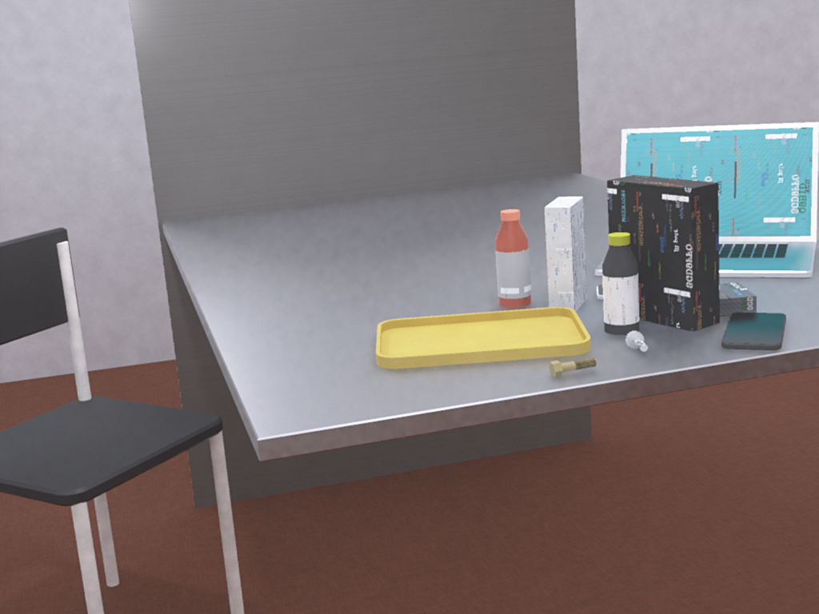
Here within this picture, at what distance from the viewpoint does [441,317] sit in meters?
1.77

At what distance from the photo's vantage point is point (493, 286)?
2004mm

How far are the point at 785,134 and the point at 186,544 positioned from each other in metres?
1.73

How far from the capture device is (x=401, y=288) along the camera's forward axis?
2.04m

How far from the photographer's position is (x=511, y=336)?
5.529 feet

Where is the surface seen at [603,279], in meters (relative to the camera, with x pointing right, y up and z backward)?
(0.277, 0.039, -1.664)

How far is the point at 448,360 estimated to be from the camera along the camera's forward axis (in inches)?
62.41

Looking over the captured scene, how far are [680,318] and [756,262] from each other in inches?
15.11

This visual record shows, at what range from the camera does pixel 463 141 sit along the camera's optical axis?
10.181 ft

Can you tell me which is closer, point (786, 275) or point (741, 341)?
point (741, 341)

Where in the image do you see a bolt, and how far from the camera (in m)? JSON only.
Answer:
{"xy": [570, 366], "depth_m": 1.504}

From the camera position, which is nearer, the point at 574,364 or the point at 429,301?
the point at 574,364

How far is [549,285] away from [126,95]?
9.464ft

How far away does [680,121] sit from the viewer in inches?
189.78

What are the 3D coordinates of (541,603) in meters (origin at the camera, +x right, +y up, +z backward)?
(0.283, -0.637, -2.502)

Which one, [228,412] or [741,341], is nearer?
[741,341]

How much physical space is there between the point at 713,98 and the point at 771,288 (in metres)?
3.17

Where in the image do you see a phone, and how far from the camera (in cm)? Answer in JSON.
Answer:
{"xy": [754, 331], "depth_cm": 160.4}

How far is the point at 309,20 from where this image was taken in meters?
2.93
